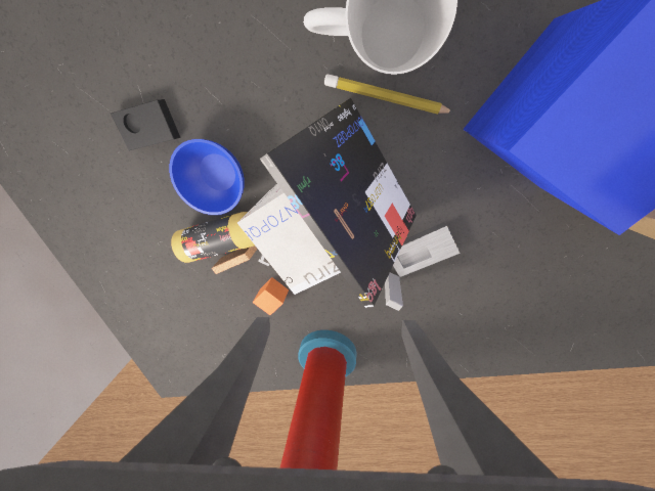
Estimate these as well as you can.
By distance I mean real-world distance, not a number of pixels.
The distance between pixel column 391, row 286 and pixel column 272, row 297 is 15.6 centimeters.
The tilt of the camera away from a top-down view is 29 deg.
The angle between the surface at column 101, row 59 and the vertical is 90 deg.
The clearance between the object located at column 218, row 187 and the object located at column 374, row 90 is 12.0 centimeters.
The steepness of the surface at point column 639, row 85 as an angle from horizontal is 0 deg.
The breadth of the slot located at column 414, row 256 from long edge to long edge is 2.0 centimeters.
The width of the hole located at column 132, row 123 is 2.1 centimeters.
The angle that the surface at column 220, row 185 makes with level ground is 2 deg.
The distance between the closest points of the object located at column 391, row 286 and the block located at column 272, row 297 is 13.7 centimeters.
